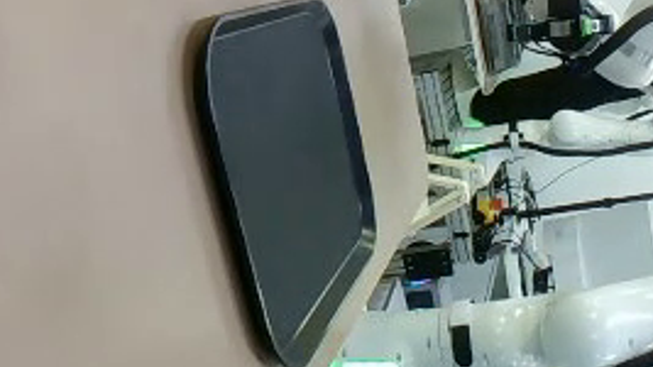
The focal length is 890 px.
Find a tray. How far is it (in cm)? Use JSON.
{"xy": [275, 96], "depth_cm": 73.9}
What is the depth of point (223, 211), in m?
0.591
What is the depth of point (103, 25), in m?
0.455
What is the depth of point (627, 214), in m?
2.951
